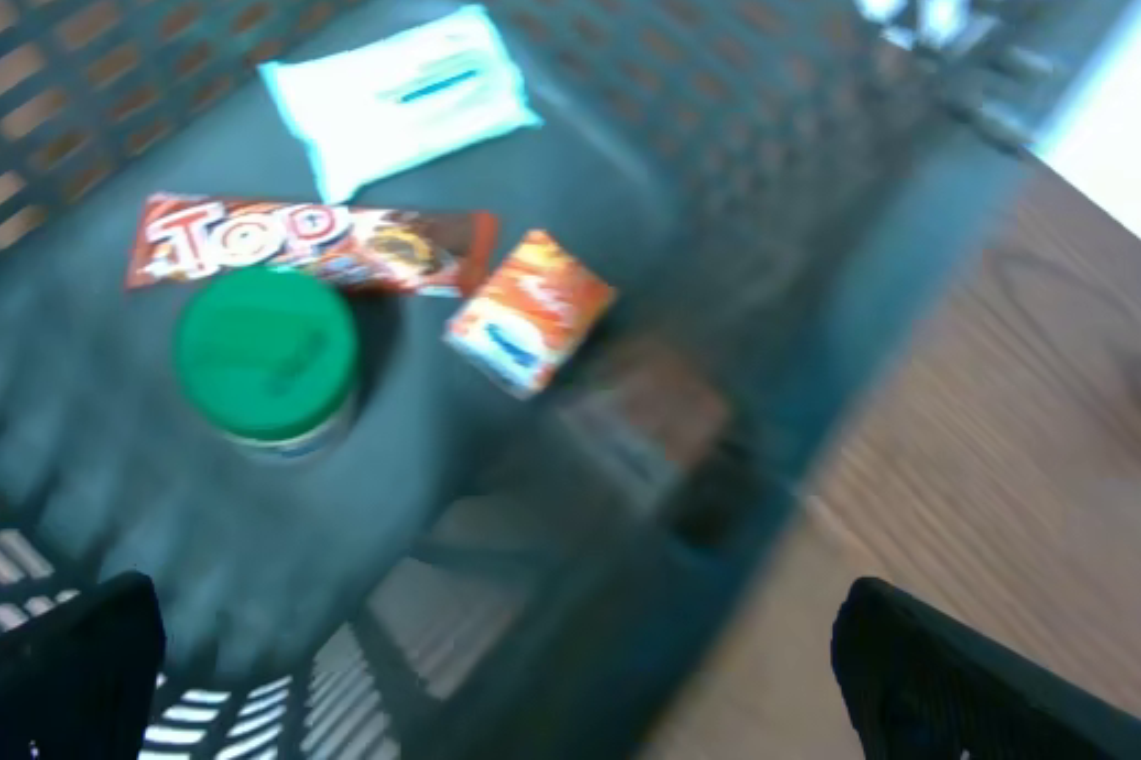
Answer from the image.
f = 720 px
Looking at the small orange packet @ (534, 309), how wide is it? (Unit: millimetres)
Roughly 74 mm.
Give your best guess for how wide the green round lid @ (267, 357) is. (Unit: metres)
Roughly 0.067 m.
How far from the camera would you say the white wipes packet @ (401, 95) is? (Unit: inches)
Roughly 15.1 in.
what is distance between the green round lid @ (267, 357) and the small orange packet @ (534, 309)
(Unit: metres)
Roughly 0.135 m.
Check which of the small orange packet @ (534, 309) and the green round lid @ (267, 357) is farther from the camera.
The small orange packet.
